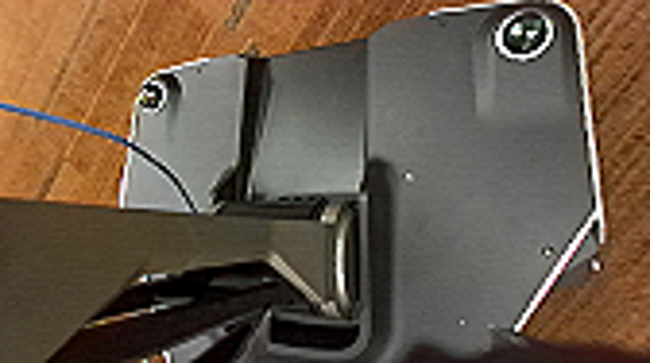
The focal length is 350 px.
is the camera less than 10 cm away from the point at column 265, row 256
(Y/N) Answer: N
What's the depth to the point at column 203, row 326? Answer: approx. 19.3 cm
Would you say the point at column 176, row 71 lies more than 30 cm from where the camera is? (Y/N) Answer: Y
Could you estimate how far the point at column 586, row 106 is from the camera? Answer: approx. 35.6 cm
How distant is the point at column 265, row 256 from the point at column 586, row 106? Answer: approx. 35.3 cm
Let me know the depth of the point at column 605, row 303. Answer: approx. 53.6 cm
